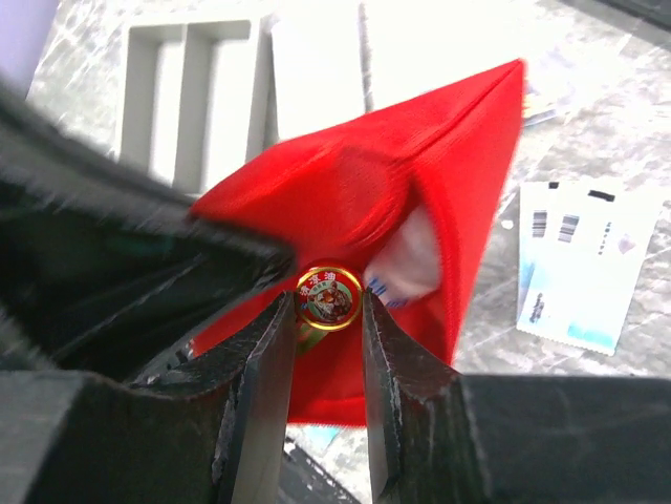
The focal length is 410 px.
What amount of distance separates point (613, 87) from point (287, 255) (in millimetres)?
249

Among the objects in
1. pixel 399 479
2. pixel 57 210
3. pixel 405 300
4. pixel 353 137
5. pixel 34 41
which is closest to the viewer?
pixel 399 479

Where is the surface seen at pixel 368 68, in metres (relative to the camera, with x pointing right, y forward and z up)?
(0.020, 0.320, 0.141)

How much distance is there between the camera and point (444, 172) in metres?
0.11

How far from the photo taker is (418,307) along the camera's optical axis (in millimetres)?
165

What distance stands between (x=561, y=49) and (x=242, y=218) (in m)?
0.26

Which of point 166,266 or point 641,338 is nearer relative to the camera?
point 166,266

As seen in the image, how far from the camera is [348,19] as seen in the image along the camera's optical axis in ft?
0.99

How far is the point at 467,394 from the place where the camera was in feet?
0.11

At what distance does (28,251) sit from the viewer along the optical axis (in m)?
0.10

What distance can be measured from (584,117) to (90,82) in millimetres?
463

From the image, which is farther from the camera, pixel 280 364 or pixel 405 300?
pixel 405 300

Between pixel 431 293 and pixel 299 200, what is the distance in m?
0.07

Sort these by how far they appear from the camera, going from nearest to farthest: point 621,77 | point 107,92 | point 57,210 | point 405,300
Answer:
point 57,210
point 405,300
point 621,77
point 107,92

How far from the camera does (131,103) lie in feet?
1.23

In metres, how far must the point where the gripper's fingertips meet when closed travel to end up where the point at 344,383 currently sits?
0.05

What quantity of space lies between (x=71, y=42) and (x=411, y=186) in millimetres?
488

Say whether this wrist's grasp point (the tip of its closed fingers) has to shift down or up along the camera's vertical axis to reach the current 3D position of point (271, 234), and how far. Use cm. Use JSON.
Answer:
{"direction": "up", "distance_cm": 2.4}

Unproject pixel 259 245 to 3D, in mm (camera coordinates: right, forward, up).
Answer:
(-27, 135, 1)

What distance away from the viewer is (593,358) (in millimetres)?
274

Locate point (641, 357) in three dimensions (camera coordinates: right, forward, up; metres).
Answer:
(0.193, 0.264, -0.070)

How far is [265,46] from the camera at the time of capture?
12.80 inches

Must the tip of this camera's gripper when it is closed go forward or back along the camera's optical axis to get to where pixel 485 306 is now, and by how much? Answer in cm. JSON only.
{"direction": "forward", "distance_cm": 14.8}

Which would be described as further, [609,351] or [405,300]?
[609,351]

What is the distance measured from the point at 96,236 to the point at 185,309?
0.04 metres

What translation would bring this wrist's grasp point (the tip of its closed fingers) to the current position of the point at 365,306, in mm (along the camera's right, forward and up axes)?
(12, -23, 1)

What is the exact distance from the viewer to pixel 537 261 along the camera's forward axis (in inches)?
11.03
